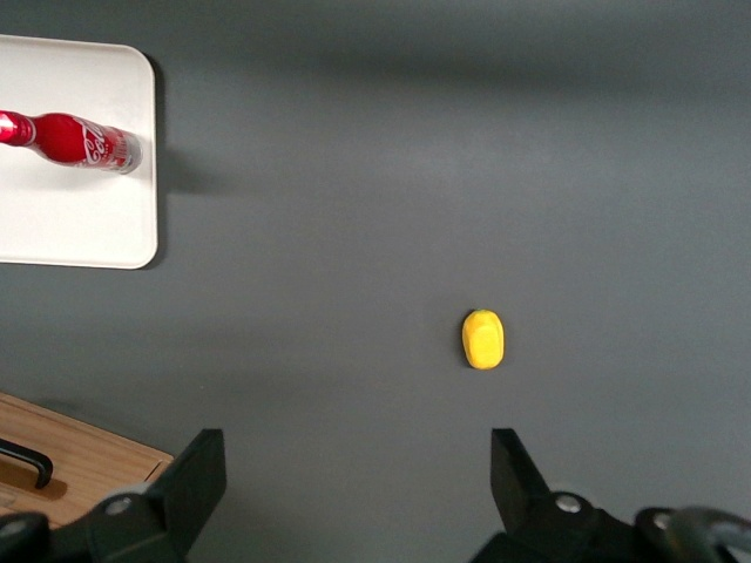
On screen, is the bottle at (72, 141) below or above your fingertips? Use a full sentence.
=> The bottle at (72, 141) appears above the fingertips in the frame.
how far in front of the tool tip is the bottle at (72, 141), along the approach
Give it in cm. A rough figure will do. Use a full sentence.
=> The along-axis distance from the fingertips to the bottle at (72, 141) works out to 30 centimeters.
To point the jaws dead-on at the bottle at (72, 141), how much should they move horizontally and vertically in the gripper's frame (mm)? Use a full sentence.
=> It's 290 millimeters to the left and 152 millimeters up in the gripper's frame.
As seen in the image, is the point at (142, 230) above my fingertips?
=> Yes.
